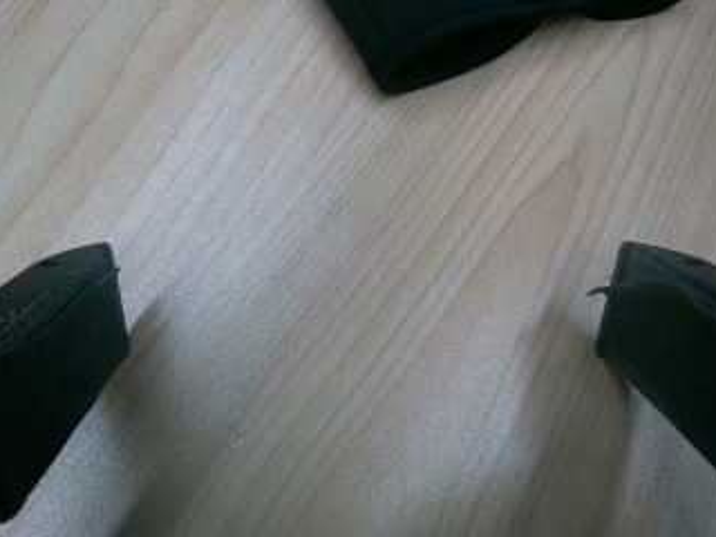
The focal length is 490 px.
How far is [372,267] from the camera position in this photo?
0.339 feet

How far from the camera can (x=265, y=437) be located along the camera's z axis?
8.9 cm

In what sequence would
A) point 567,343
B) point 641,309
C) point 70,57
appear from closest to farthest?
point 641,309
point 567,343
point 70,57

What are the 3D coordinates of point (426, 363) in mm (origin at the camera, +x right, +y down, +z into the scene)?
(13, 19, 96)

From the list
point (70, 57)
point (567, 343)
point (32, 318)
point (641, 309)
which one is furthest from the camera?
point (70, 57)

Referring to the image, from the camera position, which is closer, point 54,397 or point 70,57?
point 54,397

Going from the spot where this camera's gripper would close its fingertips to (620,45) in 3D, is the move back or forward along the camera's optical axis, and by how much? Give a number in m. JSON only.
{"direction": "forward", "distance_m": 0.021}

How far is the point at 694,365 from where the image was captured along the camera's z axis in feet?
0.229

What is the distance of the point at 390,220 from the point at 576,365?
4.8 centimetres

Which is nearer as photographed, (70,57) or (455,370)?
(455,370)

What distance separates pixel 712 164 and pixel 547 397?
0.072m

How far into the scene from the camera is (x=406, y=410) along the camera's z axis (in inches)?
3.65

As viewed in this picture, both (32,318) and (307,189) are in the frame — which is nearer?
(32,318)

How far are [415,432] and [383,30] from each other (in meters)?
0.090

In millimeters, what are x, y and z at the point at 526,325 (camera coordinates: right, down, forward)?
(34, 12, 101)

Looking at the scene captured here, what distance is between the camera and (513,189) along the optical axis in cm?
11.3

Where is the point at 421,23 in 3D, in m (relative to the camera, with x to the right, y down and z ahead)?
(0.015, -0.056, 0.113)

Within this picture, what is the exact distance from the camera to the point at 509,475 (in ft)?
0.294

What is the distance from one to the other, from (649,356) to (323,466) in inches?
2.25

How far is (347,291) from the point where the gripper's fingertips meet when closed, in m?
0.012

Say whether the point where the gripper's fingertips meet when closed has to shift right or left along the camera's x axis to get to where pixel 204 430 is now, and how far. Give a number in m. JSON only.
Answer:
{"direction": "left", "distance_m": 0.031}

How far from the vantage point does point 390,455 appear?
0.090 m

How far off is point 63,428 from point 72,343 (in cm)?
1.1

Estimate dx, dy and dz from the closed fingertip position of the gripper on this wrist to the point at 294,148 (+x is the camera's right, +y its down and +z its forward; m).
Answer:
(-0.018, -0.030, 0.002)

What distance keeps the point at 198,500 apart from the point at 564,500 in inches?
2.58

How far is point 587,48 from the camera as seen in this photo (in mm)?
132

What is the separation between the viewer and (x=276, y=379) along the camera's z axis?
0.306 feet
